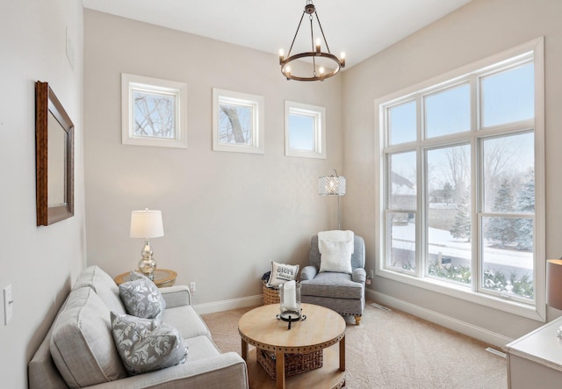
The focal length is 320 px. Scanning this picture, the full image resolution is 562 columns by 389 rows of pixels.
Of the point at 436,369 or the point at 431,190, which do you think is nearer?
the point at 436,369

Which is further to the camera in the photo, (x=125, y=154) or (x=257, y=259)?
(x=257, y=259)

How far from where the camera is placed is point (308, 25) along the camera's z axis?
147 inches

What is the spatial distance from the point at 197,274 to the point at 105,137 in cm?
185

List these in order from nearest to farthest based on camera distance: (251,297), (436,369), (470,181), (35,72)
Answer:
(35,72) → (436,369) → (470,181) → (251,297)

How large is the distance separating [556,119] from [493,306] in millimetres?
1743

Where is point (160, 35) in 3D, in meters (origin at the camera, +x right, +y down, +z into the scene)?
(-1.40, -1.85, 3.71)

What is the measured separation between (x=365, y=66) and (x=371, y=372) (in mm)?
3859

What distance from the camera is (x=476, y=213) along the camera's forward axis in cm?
324

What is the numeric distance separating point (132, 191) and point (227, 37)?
221 cm

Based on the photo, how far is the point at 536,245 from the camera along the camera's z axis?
2764 mm

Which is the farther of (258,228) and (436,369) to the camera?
(258,228)

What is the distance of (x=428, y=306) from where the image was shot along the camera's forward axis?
365cm

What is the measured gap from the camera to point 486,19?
3117mm

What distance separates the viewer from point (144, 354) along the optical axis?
148 centimetres

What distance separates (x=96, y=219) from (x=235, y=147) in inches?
70.4

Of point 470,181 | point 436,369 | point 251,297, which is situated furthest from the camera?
point 251,297

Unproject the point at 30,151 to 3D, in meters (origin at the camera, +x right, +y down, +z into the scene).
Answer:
(-1.06, -0.18, 1.35)

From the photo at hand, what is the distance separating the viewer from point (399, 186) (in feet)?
13.8

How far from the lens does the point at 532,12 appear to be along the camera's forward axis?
2.77 meters

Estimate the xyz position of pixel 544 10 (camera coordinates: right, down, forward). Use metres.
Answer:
(2.23, -1.56, 2.70)

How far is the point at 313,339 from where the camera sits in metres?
2.18

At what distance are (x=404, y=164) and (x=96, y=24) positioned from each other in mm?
3916
